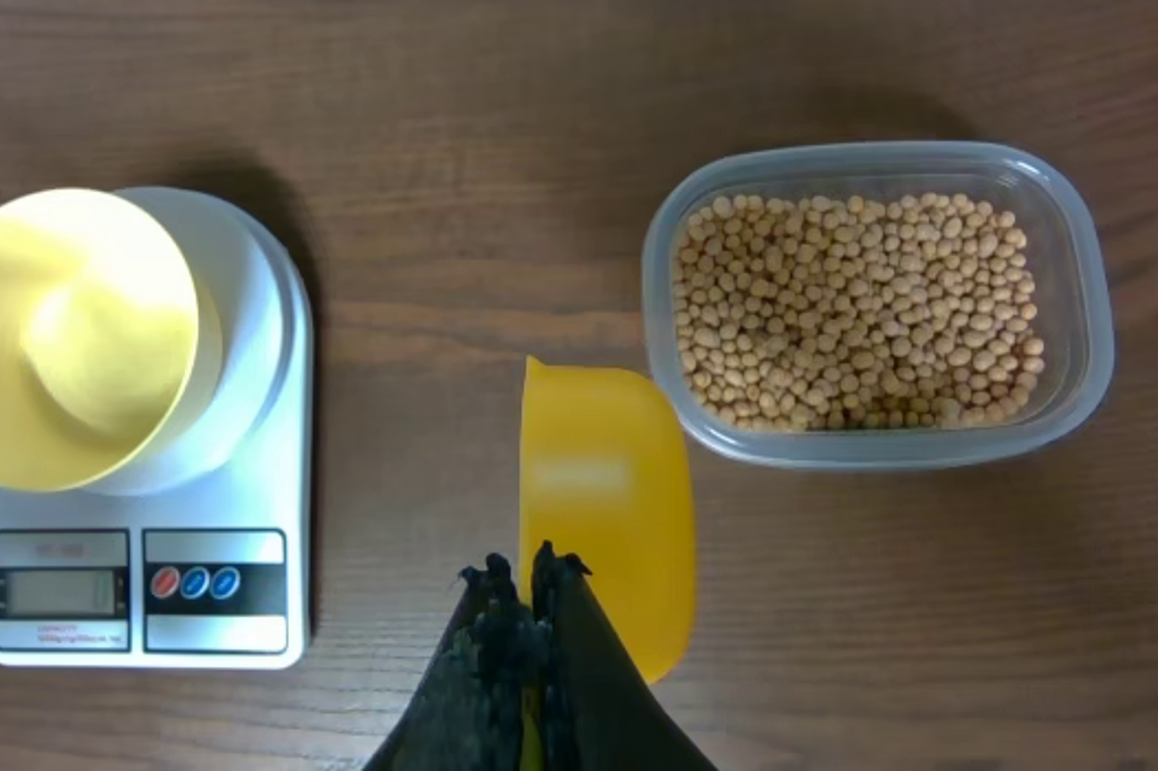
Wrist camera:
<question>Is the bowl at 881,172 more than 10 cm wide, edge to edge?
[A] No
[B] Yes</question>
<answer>[B] Yes</answer>
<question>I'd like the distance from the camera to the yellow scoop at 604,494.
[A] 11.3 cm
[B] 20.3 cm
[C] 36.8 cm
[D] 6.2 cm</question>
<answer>[A] 11.3 cm</answer>
